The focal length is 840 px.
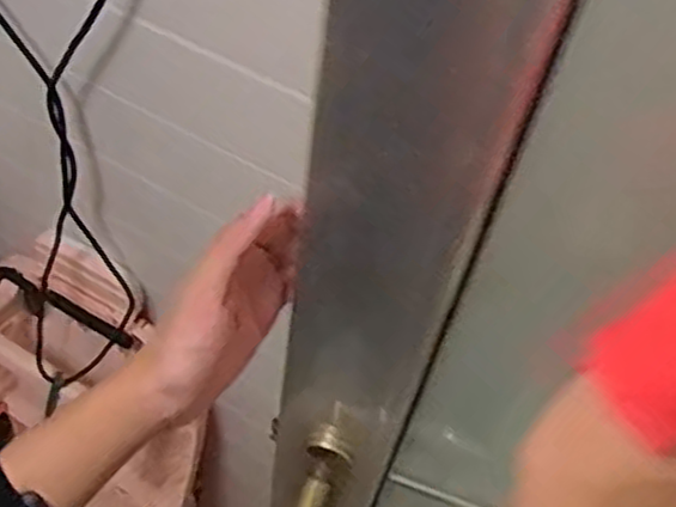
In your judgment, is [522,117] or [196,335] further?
[196,335]

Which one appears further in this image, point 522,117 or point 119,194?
point 119,194

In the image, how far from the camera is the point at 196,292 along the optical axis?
0.387 meters

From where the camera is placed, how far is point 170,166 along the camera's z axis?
2.767ft

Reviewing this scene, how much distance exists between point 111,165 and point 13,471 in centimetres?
48.0

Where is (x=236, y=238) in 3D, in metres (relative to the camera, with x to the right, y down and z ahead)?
(-0.048, -0.007, 0.391)

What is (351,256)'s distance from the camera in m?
0.402

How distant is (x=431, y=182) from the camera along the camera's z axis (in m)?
0.344

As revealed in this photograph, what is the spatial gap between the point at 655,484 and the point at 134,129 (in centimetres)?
60.0

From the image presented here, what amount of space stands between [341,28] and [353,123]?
46 mm

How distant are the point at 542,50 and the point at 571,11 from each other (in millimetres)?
16

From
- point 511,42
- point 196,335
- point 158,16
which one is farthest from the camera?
point 158,16

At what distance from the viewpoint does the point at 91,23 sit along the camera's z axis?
2.100 ft

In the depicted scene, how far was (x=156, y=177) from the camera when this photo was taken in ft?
2.789

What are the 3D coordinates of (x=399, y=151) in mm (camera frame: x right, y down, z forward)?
(24, -41, 337)

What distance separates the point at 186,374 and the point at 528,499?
0.164 meters

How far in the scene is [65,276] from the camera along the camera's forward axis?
0.995 m

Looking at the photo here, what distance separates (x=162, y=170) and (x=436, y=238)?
0.529 m

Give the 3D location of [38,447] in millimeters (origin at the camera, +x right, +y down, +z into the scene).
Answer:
(-145, 94, 397)

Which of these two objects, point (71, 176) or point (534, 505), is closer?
point (534, 505)

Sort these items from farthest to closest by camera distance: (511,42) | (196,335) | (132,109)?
(132,109) → (196,335) → (511,42)

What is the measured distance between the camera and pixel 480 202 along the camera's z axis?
346 millimetres

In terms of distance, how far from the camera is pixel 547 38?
28.0 cm
